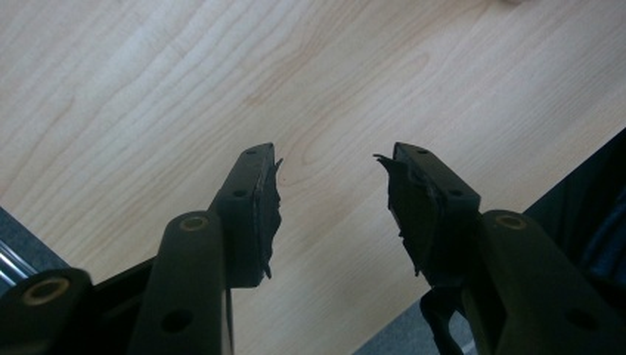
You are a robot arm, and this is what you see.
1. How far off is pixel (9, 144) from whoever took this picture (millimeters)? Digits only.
206
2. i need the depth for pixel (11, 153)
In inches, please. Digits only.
8.1
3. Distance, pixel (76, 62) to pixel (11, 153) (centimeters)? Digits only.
7.5
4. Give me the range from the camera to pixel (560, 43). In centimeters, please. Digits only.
20.3
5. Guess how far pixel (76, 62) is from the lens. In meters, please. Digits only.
0.197
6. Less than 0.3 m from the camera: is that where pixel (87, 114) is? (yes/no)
yes
